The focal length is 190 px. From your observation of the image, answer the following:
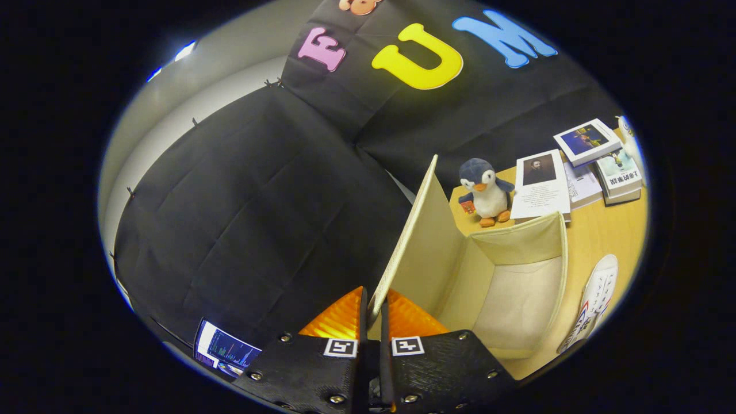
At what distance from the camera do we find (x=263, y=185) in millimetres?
742

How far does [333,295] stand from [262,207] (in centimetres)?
58.0

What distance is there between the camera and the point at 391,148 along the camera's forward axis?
0.986 metres

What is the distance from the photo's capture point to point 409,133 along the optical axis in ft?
2.782

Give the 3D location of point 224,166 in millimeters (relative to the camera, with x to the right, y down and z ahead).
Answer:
(-692, -254, 645)

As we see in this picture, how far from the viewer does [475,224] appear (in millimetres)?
611

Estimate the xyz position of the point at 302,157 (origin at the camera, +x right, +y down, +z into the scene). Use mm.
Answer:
(-359, -329, 865)

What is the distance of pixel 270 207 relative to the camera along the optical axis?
747 mm

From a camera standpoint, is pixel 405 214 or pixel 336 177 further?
pixel 405 214

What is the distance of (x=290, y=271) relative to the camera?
0.744 meters

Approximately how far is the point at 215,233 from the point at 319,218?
1.649 ft

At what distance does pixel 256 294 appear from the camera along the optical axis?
0.631 meters

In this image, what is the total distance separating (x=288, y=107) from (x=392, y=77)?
0.633m

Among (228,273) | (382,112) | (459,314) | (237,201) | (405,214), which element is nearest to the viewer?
(459,314)

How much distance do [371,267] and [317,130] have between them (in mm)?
919

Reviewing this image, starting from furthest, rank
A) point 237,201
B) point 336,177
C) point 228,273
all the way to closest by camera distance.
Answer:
point 336,177 → point 237,201 → point 228,273

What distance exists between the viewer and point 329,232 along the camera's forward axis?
0.889 meters

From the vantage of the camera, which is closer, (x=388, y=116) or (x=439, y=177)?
(x=388, y=116)

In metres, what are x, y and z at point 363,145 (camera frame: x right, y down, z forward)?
(-0.061, -0.467, 1.047)

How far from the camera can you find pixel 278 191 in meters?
0.778

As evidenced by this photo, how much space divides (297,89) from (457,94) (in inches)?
35.74

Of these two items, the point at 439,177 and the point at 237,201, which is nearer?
the point at 237,201

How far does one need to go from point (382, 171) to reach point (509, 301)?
3.335 ft
